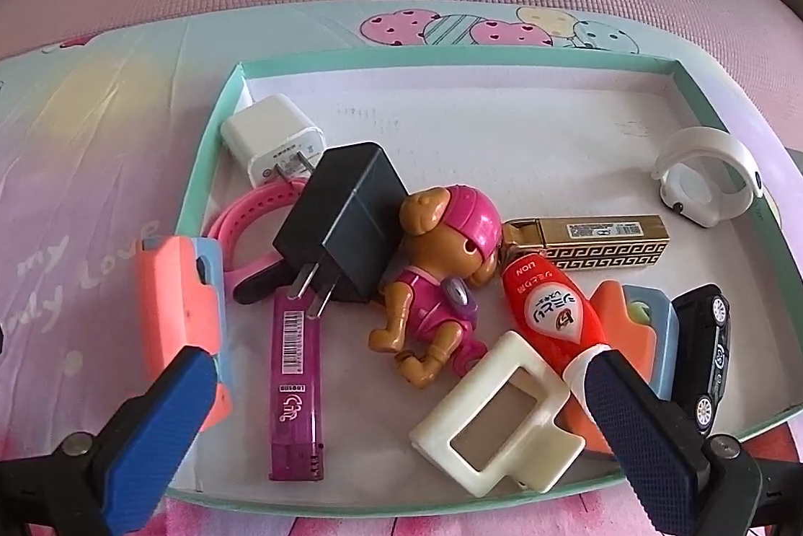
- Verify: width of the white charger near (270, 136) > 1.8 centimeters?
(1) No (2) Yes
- 2
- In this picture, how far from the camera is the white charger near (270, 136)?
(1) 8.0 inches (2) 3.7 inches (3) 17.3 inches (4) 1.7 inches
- 1
